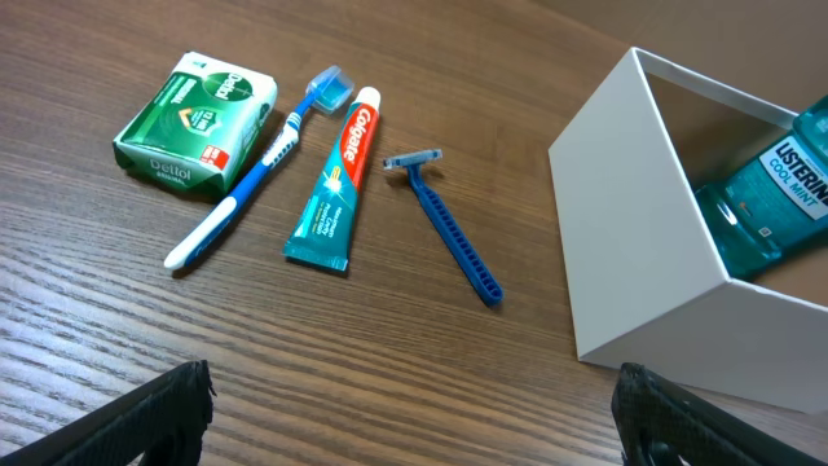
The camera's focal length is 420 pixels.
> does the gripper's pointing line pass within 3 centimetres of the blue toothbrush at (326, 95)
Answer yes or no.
No.
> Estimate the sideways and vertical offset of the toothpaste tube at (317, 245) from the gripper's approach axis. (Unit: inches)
Left 2.1 inches, down 1.3 inches.
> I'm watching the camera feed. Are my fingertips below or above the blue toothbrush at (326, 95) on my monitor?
Below.
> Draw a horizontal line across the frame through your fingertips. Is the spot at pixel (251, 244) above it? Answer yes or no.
Yes.
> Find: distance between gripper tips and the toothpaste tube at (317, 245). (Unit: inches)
5.7 inches.
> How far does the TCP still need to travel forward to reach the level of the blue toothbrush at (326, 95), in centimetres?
23.7 centimetres.
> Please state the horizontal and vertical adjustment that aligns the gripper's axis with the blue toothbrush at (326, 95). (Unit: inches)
Left 2.5 inches, up 1.2 inches.
